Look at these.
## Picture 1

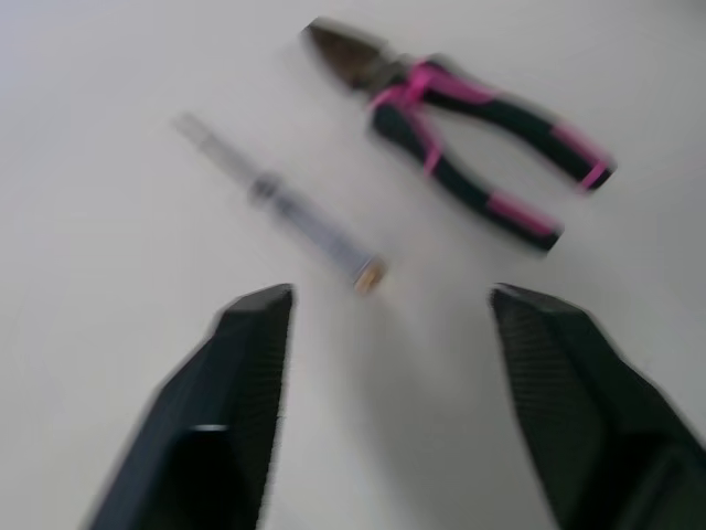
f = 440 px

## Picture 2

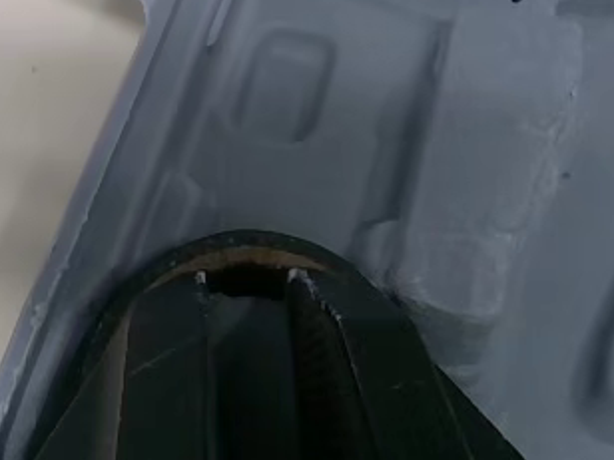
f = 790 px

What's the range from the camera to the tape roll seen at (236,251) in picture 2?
9.9 cm
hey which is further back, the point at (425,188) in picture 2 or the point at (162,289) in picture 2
the point at (425,188) in picture 2
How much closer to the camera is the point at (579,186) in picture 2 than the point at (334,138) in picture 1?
8.2 cm
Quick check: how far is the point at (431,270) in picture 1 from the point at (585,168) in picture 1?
7.4 cm
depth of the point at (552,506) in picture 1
7.3 cm
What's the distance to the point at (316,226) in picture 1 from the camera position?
18.3 cm
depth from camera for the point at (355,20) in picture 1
22.4 cm
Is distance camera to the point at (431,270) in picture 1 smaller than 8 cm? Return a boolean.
false
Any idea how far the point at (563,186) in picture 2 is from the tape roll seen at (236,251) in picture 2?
4.9 cm
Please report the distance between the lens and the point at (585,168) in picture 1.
17.3 cm
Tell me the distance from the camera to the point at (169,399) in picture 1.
6.5 cm
